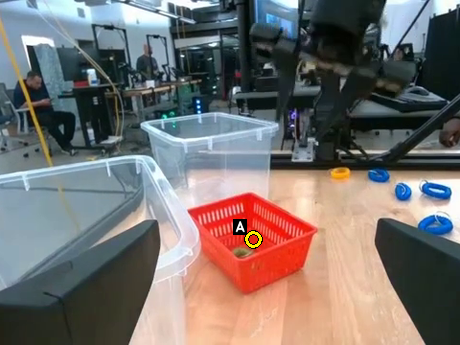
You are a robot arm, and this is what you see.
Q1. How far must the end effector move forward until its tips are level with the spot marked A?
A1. Around 29.1 centimeters.

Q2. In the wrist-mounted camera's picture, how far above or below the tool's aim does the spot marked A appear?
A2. Down: 18.1 centimeters.

